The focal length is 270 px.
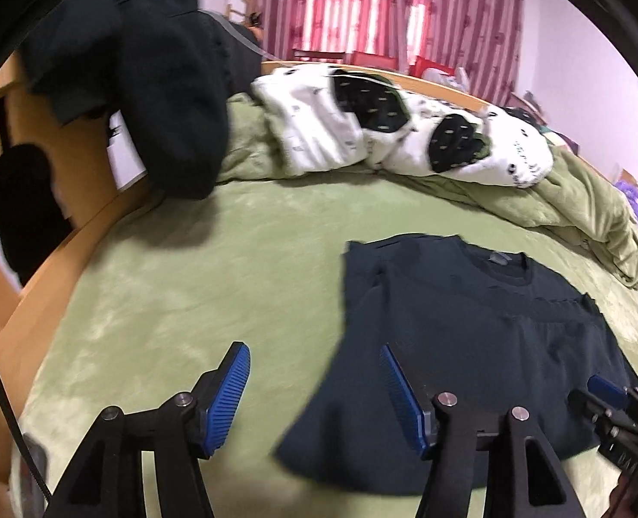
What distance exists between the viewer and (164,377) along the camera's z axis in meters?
0.195

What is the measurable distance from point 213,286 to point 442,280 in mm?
283

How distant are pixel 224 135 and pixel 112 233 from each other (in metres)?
0.242

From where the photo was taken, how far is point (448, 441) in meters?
0.053

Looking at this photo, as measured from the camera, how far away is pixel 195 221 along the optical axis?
0.384m

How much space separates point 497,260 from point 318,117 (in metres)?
0.415

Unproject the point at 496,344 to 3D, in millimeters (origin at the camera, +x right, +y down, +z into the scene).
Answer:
(203, 92, 241)

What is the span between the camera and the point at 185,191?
323mm

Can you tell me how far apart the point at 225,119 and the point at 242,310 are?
224mm

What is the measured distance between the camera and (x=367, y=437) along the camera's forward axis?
0.172m

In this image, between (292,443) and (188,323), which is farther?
(188,323)

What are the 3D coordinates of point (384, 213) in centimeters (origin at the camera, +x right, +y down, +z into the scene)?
(11.6, -8.2, 45.8)

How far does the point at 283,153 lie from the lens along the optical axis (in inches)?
18.42

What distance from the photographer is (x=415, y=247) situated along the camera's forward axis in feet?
1.166

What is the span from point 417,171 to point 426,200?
0.217ft

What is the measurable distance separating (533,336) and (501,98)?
8.317 feet

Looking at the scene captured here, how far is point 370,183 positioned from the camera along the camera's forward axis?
54.6 centimetres

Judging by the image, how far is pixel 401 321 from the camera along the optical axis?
25.3 centimetres

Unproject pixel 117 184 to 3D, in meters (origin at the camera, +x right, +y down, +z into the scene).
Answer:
(-0.332, -0.132, 0.336)

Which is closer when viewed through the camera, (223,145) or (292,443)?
(292,443)

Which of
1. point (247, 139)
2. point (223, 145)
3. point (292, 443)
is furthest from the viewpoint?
point (247, 139)

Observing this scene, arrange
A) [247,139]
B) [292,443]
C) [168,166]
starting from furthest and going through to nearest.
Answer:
[247,139] > [168,166] > [292,443]

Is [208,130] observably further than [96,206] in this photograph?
No
